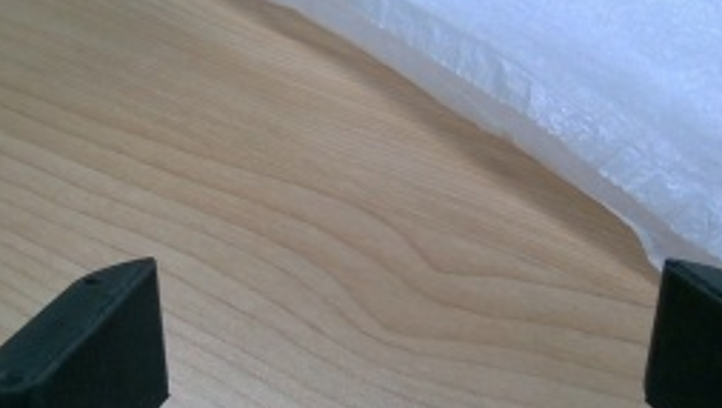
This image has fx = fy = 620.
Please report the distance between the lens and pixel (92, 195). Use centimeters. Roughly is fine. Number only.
20

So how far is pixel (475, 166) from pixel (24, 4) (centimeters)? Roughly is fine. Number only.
23

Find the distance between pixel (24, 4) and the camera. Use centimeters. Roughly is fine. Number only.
30

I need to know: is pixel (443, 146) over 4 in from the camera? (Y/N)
Y

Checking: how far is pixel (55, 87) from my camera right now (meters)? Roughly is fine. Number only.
0.25

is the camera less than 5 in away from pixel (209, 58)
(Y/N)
N

